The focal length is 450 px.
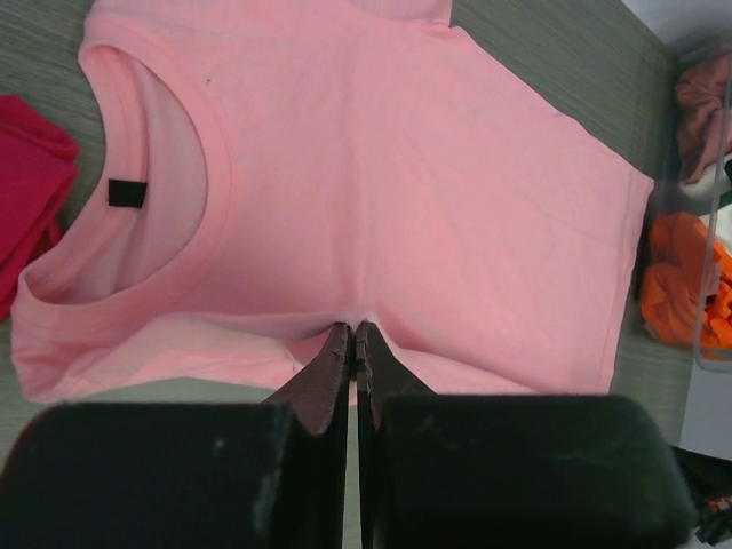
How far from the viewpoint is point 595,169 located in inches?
20.50

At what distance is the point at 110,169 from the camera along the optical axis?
26.3 centimetres

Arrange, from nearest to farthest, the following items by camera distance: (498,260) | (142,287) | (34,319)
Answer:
(34,319) → (142,287) → (498,260)

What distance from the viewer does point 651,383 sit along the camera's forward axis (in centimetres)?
62.2

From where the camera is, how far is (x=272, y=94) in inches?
12.33

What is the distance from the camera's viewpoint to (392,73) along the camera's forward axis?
365 millimetres

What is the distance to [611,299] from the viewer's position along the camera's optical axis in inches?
21.83

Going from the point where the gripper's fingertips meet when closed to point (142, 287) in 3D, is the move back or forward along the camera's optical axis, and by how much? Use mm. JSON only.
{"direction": "forward", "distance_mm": 126}

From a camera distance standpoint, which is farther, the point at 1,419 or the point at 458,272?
the point at 458,272

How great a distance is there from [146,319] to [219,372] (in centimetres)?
5.6

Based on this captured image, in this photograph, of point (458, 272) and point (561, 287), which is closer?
point (458, 272)

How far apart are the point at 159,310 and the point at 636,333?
58.3 cm

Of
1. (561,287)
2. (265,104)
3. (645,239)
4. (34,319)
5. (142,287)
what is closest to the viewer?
(34,319)

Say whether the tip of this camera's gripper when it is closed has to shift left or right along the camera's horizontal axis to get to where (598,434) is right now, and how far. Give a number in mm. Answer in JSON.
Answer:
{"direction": "right", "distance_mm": 21}

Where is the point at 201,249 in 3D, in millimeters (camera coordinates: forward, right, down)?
(294, -108, -18)

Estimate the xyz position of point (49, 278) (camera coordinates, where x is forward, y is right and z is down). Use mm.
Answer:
(247, -176, 1)

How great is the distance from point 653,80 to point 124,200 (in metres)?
0.642

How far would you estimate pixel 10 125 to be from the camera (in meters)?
0.225

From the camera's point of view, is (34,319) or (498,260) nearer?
(34,319)

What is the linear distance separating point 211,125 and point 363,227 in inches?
5.25

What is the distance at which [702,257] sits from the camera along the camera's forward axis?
1.688 feet

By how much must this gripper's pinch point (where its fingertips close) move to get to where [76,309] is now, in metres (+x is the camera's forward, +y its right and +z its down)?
(0.095, -0.157, 0.000)

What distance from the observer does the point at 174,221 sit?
11.17 inches

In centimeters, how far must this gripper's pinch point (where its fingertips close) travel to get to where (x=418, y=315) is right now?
24.8

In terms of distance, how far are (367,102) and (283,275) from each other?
15.3 cm

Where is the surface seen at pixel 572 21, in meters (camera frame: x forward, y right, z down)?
(0.484, 0.224, -0.279)
